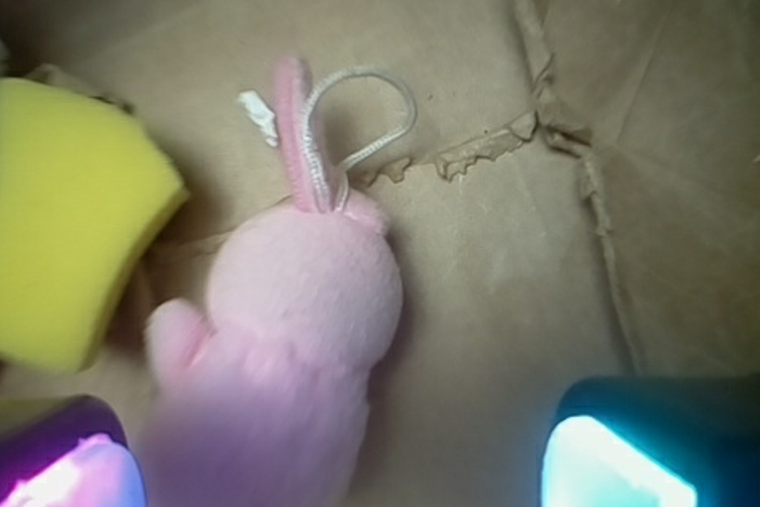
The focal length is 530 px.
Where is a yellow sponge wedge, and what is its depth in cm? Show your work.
Position in the image: (82, 190)
Edges: (37, 365), (99, 102)
Span in the image = √((99 - 37)² + (365 - 102)²) = 270 px
True span ≈ 5.4 cm
Depth = focal length · true span / span in the image = 530 · 5.4 / 270 = 10.6 cm
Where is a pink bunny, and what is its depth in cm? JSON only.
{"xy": [248, 448], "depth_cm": 8.7}
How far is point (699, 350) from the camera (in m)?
0.11
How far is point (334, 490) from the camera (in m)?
0.10
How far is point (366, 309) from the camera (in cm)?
9.5
